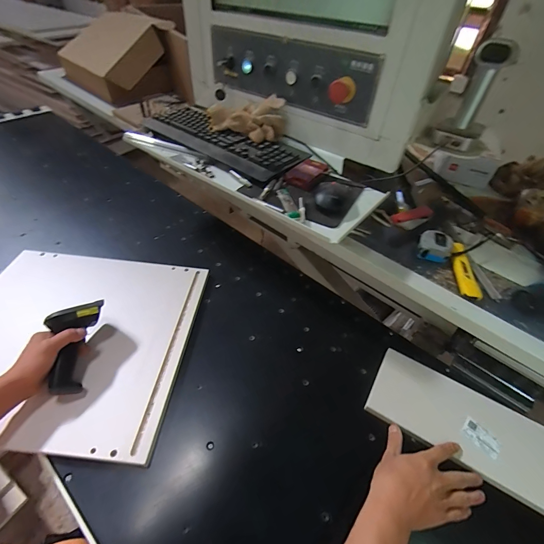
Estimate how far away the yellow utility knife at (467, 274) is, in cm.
60.4
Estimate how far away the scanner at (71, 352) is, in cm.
54.2
